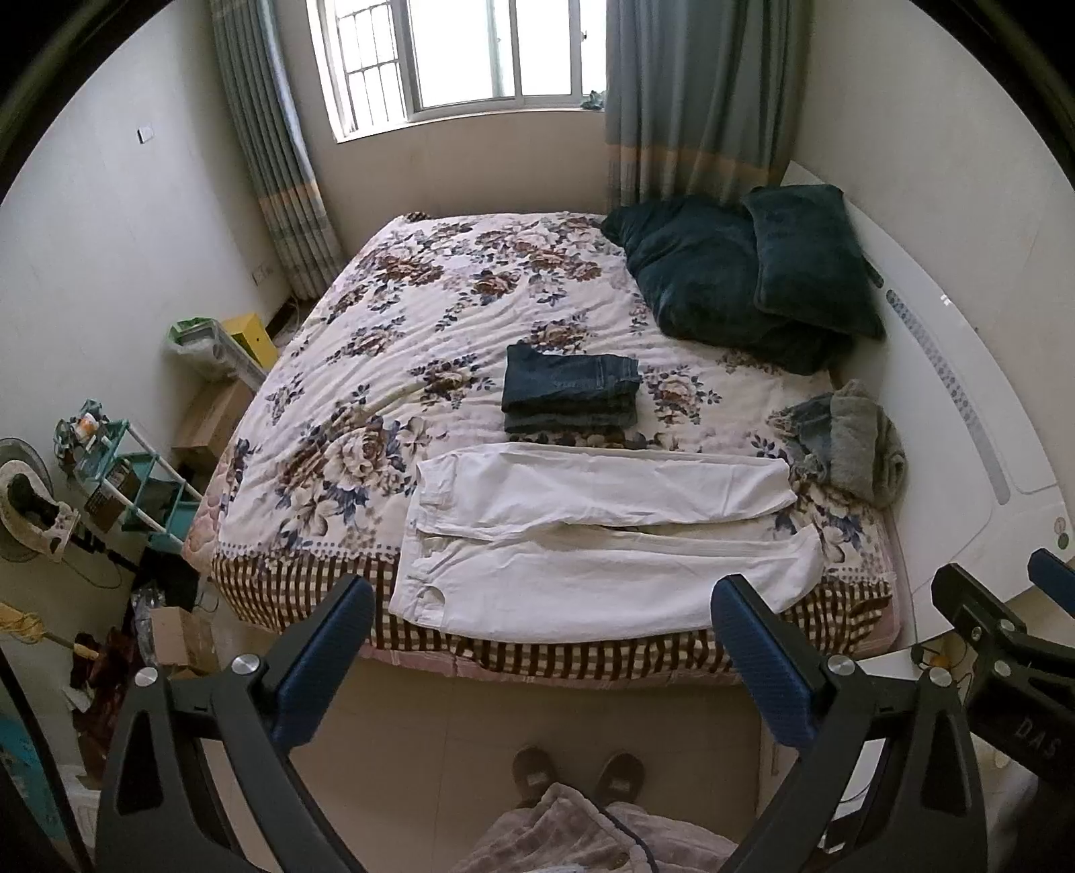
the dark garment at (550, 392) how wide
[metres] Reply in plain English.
Side to side, the width of the dark garment at (550, 392) is about 0.184 m.
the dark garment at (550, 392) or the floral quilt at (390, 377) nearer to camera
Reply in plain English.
In the depth comparison of the dark garment at (550, 392) and the floral quilt at (390, 377), the closer one is the dark garment.
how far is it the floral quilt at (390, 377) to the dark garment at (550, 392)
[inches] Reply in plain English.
A string stretched from the floral quilt at (390, 377) to the dark garment at (550, 392) would measure 20.3 in.
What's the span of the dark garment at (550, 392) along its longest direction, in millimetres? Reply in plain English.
The span of the dark garment at (550, 392) along its longest direction is 305 mm.
